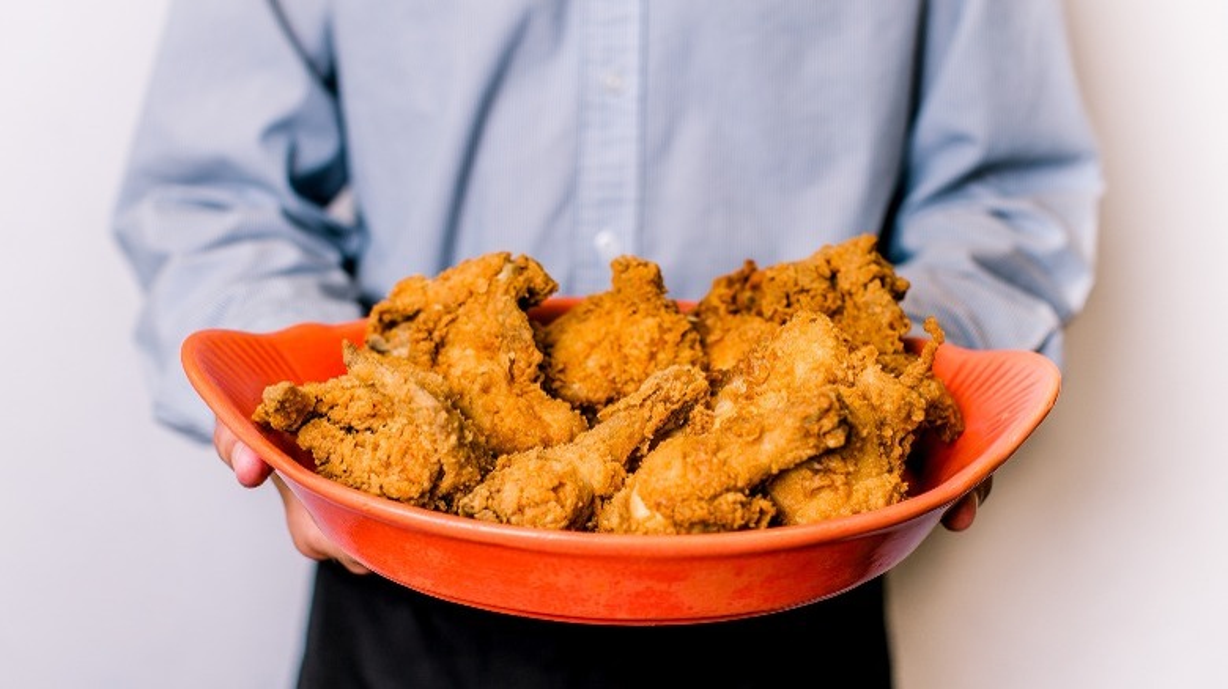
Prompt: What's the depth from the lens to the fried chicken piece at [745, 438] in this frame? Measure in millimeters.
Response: 727 mm.

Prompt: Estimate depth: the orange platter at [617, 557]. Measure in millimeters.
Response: 661 mm.

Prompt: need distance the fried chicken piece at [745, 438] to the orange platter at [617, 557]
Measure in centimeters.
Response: 9.5 cm.

